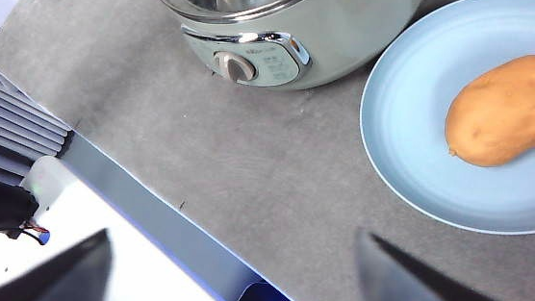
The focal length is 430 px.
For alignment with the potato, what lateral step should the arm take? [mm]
178 millimetres right
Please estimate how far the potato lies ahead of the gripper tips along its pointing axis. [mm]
173 millimetres
